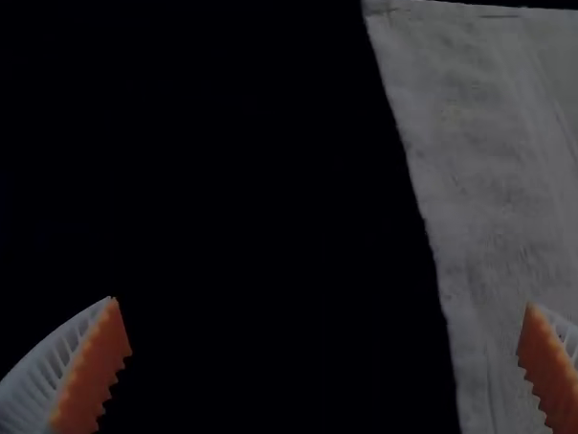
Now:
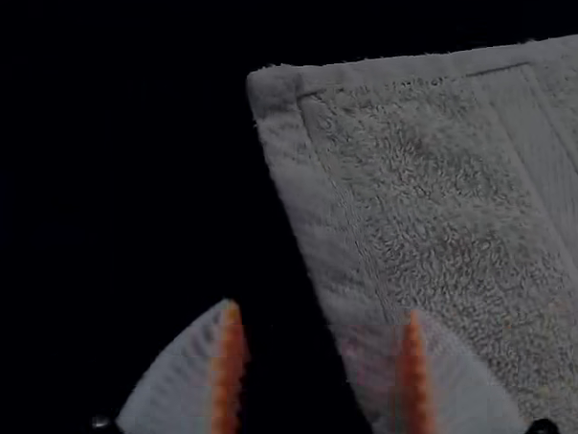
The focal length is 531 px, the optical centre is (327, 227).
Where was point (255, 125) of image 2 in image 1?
[364, 18]
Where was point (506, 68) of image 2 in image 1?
[504, 17]
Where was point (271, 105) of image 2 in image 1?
[373, 10]
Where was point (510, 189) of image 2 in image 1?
[494, 69]
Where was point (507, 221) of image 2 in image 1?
[490, 82]
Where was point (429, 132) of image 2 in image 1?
[453, 36]
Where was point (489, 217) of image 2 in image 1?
[480, 77]
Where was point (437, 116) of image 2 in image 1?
[459, 30]
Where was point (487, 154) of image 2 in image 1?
[484, 52]
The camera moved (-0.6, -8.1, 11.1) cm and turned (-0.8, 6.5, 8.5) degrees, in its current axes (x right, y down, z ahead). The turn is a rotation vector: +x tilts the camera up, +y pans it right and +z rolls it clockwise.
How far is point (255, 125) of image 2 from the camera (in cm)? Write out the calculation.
In image 1: (364, 18)
Lens distortion: too large to triangulate
Estimated depth ≈ 13.1 cm
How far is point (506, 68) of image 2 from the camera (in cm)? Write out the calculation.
In image 1: (504, 17)
Lens distortion: too large to triangulate
Estimated depth ≈ 15.1 cm
